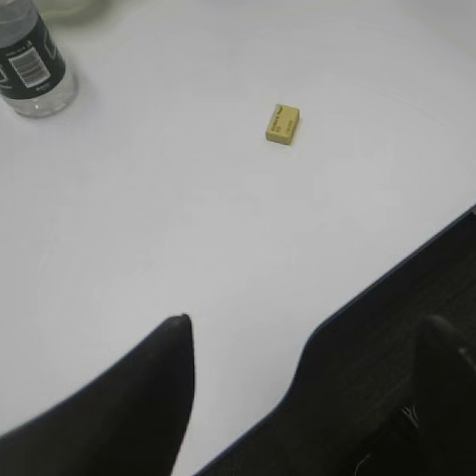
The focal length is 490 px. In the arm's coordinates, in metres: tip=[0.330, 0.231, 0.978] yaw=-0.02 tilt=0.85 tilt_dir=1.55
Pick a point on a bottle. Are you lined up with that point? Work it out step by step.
Bottle: pixel (17, 54)
Spot straight below the gripper: (295, 463)
Gap right in the picture ≈ -0.198 m
Gap up in the picture ≈ 0.236 m
Picture right, in the arm's axes = (cos(yaw), sin(yaw)) = (cos(-0.02), sin(-0.02)) = (1.000, -0.020)
Picture up, in the arm's axes = (-sin(yaw), cos(yaw)) = (0.020, 1.000)
Move = gap right * picture right + gap up * picture up = -0.198 * (1.000, -0.020) + 0.236 * (0.020, 1.000) = (-0.193, 0.240) m
Target = tip + move = (0.330, 0.231) + (-0.193, 0.240) = (0.137, 0.471) m
Length of the move = sqrt((-0.193)^2 + 0.240^2) = 0.308 m
Lined up (within 0.02 m)? 0.308 >= 0.02, so no
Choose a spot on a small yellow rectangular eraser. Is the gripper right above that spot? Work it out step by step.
Small yellow rectangular eraser: pixel (286, 116)
Spot straight below the gripper: (295, 463)
Gap right in the picture ≈ -0.011 m
Gap up in the picture ≈ 0.238 m
Picture right, in the arm's axes = (cos(yaw), sin(yaw)) = (cos(-0.02), sin(-0.02)) = (1.000, -0.020)
Picture up, in the arm's axes = (-sin(yaw), cos(yaw)) = (0.020, 1.000)
Move = gap right * picture right + gap up * picture up = -0.011 * (1.000, -0.020) + 0.238 * (0.020, 1.000) = (-0.006, 0.238) m
Target = tip + move = (0.330, 0.231) + (-0.006, 0.238) = (0.324, 0.469) m
Length of the move = sqrt((-0.006)^2 + 0.238^2) = 0.238 m
Lined up (within 0.02 m)? 0.238 >= 0.02, so no
